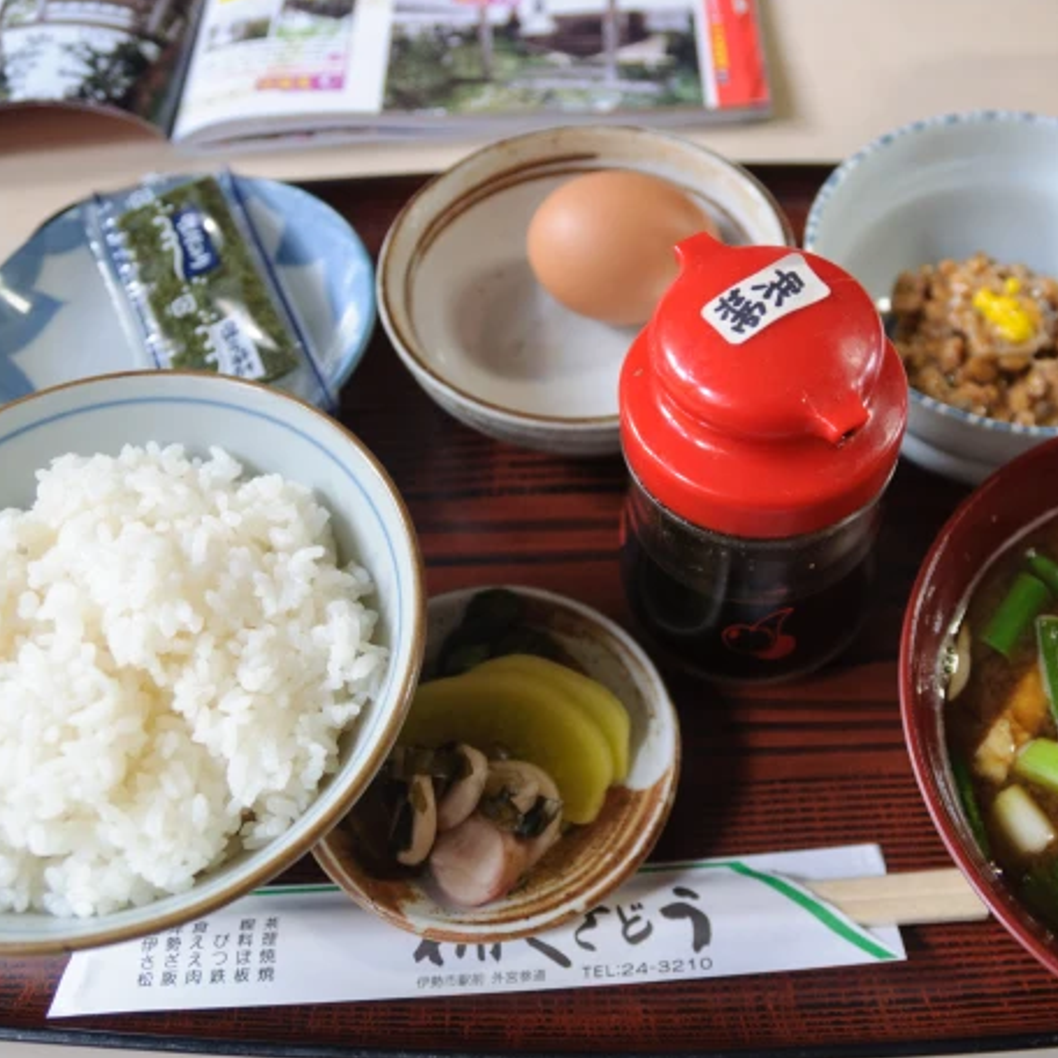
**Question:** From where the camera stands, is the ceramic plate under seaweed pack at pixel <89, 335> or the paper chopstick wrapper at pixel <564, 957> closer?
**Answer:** the paper chopstick wrapper

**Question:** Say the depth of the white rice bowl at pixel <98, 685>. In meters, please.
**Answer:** about 0.224 m

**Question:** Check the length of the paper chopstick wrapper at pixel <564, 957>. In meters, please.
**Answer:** about 0.170 m

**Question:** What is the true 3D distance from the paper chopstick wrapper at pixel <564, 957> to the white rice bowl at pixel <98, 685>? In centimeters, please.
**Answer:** about 10.5 cm

